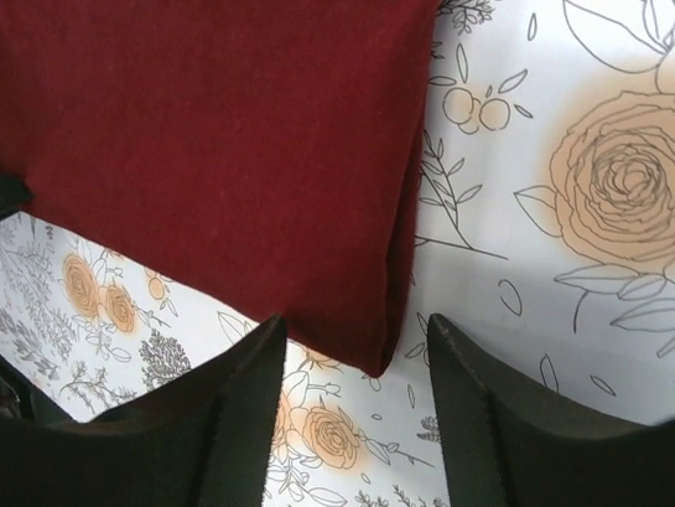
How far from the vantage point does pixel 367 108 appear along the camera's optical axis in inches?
5.37

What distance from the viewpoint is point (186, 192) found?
0.193 m

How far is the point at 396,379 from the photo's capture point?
0.164m

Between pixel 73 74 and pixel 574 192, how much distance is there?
21.5 cm

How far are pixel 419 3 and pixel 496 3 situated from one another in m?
0.019

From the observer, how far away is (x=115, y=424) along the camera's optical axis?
6.9 centimetres

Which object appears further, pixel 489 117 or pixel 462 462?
pixel 489 117

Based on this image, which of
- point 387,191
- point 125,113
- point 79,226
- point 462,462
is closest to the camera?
point 462,462

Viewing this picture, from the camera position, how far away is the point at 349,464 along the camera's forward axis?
188mm

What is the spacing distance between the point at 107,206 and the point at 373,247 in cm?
14.4

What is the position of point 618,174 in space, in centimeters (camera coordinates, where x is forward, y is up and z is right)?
(11.0, 1.9, 6.6)

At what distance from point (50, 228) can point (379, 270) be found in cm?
24.1

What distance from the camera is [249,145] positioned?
0.168m

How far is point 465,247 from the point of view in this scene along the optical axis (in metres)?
0.138

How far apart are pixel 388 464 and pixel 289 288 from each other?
0.243 feet

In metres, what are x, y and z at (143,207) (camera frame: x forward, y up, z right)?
(0.212, 0.020, -0.083)

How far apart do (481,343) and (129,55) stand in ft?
0.564

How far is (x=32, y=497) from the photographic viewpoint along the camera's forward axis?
42 mm

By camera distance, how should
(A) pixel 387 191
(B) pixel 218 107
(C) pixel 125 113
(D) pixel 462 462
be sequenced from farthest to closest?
(C) pixel 125 113, (B) pixel 218 107, (A) pixel 387 191, (D) pixel 462 462

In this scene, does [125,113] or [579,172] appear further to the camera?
[125,113]

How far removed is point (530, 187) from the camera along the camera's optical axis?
0.124 m

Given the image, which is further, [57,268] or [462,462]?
[57,268]

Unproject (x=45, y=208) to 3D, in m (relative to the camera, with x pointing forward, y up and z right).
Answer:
(0.264, 0.024, -0.155)
